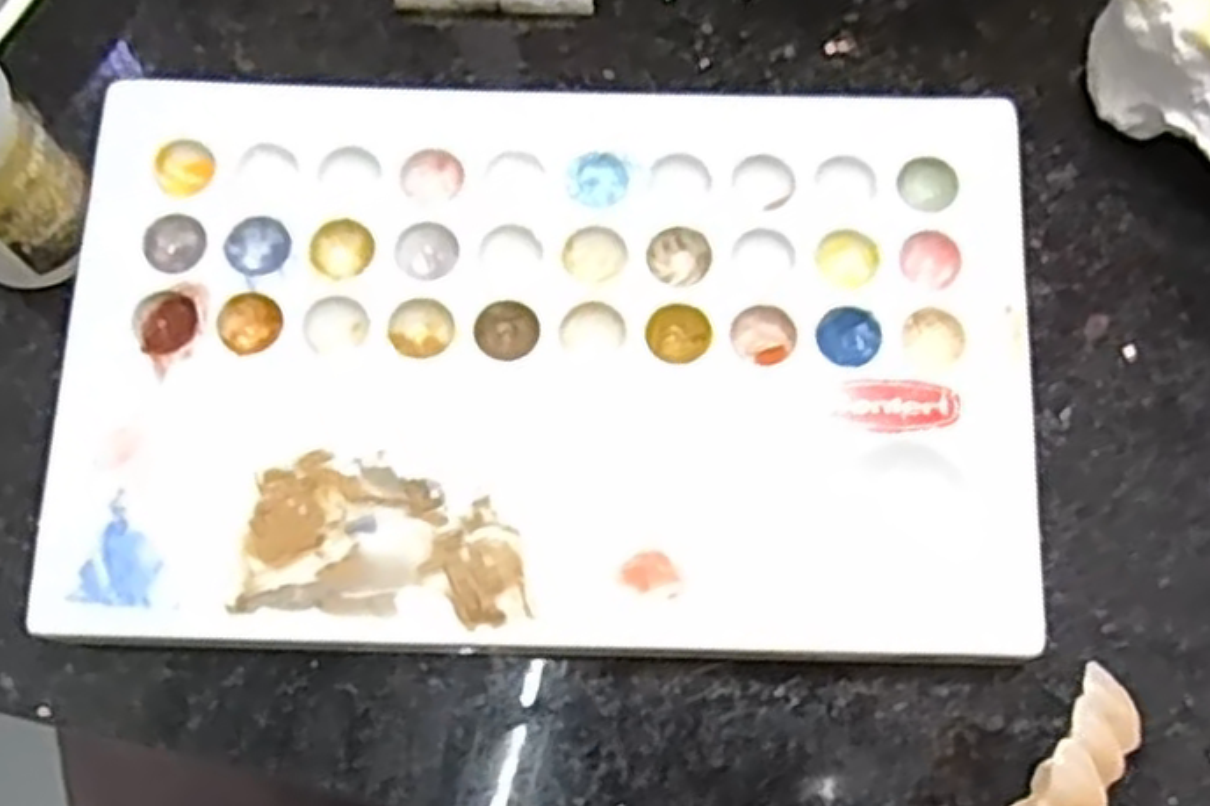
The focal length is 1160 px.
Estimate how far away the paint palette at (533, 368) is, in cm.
19.1
